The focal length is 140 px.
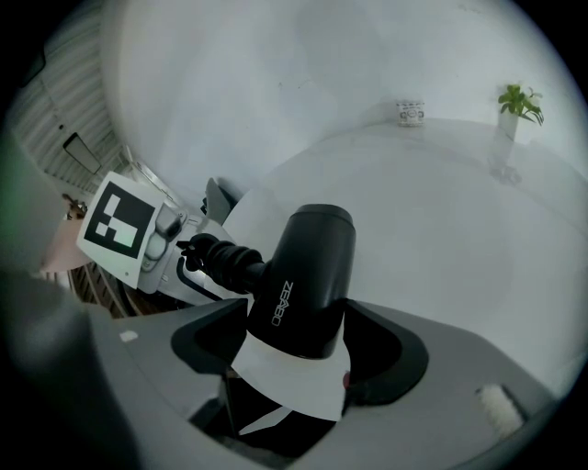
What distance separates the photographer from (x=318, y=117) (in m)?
0.400

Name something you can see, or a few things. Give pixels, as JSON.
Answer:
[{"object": "little card", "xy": [410, 110]}, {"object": "small potted plant", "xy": [520, 98]}]

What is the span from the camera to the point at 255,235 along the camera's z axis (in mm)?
264

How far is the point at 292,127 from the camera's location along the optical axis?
0.462 metres

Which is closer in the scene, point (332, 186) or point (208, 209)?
point (332, 186)

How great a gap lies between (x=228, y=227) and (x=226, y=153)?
2.021 feet

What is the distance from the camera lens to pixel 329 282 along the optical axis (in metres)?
0.101

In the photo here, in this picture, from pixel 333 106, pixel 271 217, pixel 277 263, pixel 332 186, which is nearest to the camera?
pixel 277 263

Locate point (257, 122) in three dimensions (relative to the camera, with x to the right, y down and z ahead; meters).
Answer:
(-0.164, -0.464, 0.488)

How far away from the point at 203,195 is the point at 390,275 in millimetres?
1667

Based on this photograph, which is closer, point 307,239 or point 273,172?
point 307,239

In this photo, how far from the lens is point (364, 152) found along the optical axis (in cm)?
26.7

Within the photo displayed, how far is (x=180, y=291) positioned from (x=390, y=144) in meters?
0.451

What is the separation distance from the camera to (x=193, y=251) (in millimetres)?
148

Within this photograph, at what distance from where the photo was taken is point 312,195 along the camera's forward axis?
25.4 centimetres

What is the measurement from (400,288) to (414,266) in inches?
1.11

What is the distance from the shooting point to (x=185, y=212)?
0.147 m

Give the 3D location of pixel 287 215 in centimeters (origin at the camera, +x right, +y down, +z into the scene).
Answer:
(-1.7, -3.0, 25.4)
